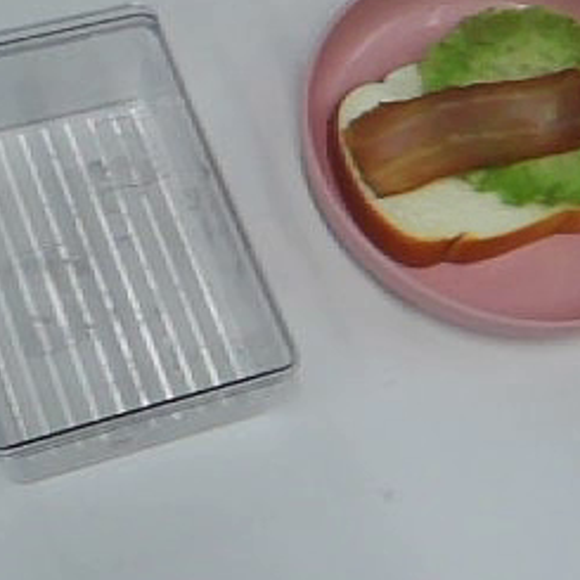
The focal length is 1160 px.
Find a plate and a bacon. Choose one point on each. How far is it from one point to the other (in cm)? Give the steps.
Plate: at (559, 280), depth ≈ 55.5 cm
Bacon: at (413, 143), depth ≈ 53.8 cm
Offset in the image plane ≈ 9.4 cm
Depth offset = 55.5 - 53.8 = 1.7 cm
Total distance = sqrt(offset in the image plane^2 + depth offset^2) = sqrt(9.4^2 + 1.7^2) = 9.6 cm
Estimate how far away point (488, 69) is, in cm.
56.4
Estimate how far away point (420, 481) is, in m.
0.516
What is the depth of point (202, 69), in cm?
58.1
